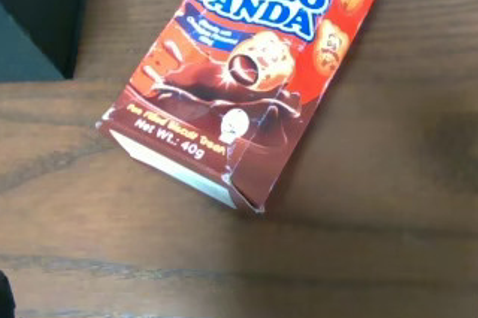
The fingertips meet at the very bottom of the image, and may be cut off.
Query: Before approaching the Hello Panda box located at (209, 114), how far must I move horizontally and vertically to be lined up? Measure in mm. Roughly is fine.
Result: left by 12, then up by 2
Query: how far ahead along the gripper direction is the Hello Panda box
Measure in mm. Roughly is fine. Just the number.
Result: 92
